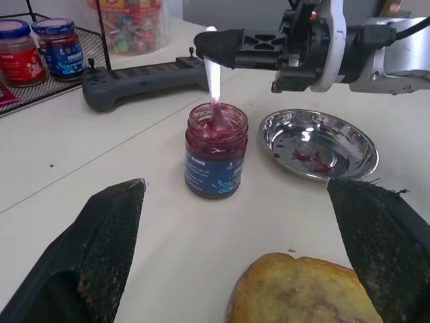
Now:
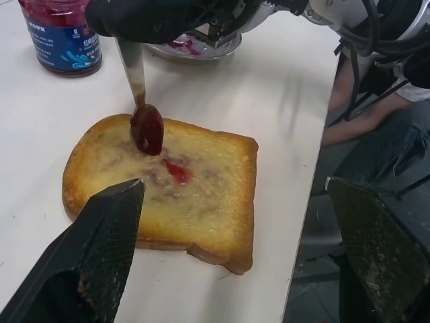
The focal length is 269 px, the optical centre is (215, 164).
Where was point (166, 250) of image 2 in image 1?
out of view
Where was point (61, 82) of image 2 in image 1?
[205, 205]
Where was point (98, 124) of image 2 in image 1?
[254, 265]
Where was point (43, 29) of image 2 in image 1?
[203, 163]
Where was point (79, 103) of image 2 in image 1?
[224, 231]
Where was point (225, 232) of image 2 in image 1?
out of view
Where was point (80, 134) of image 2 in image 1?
[231, 272]
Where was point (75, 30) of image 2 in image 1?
[231, 163]
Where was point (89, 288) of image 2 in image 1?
on the gripper
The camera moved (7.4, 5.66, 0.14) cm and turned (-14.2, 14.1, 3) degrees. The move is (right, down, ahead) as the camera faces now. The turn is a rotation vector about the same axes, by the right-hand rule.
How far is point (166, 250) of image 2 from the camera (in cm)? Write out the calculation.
Match in image 1: out of view, so can't triangulate
Estimated depth ~ 18.0 cm
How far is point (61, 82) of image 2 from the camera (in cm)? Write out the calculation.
Match in image 1: (205, 205)
Lens distortion: small
Without the rotation = (205, 205) rotated by (14.2, -14.1, -3) degrees = (137, 140)
Shift in x = 137 - 61 = 76 px
Pixels from centre = 137 - 215 = -78 px
Depth = (focal length * move right - pixels from centre * move ahead) / shift = (269 * 7.4 - (-78) * 0.14) / 76 = (1990.6 - (-10.92)) / 76 = 2001.52 / 76 = 26.3 cm
